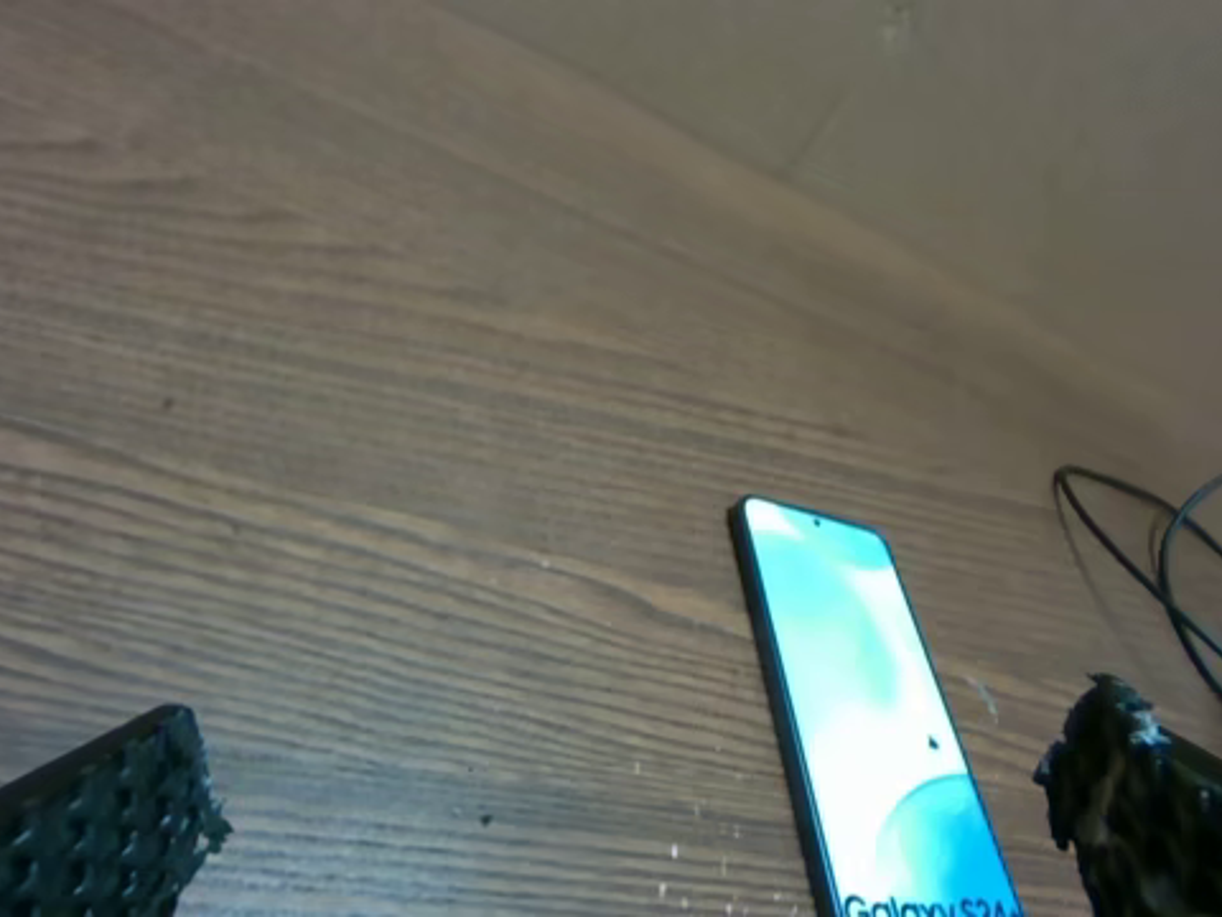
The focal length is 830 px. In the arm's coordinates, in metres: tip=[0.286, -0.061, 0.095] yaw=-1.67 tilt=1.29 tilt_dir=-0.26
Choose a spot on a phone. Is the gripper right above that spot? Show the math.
Phone: pixel (902, 854)
Spot straight below the gripper: below the picture
Offset right in the picture ≈ 0.158 m
Offset up in the picture ≈ 0.048 m
Picture right, in the arm's axes = (cos(yaw), sin(yaw)) = (cos(-1.67), sin(-1.67)) = (-0.099, -0.995)
Picture up, in the arm's axes = (-sin(yaw), cos(yaw)) = (0.995, -0.099)
Move = offset right × picture right + offset up × picture up = 0.158 × (-0.099, -0.995) + 0.048 × (0.995, -0.099) = (0.032, -0.162) m
Goal = tip + move = (0.286, -0.061) + (0.032, -0.162) = (0.318, -0.223) m
Length of the move = √(0.032² + (-0.162)²) = 0.165 m
Lined up (within 0.02 m)? 0.165 ≥ 0.02, so no
